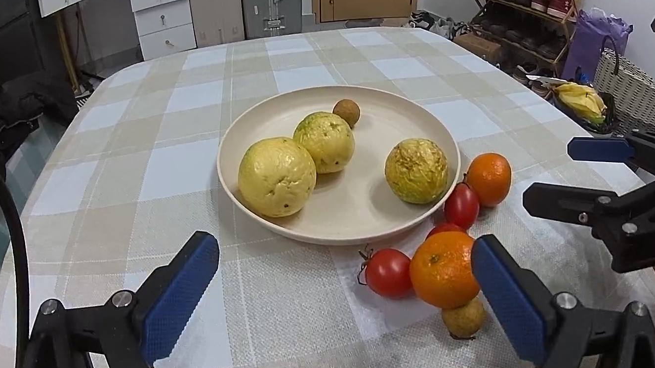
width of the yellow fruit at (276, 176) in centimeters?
Roughly 5.8 centimetres.
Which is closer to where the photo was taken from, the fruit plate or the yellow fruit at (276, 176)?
The yellow fruit.
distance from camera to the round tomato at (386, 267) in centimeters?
Roughly 17.9 centimetres.
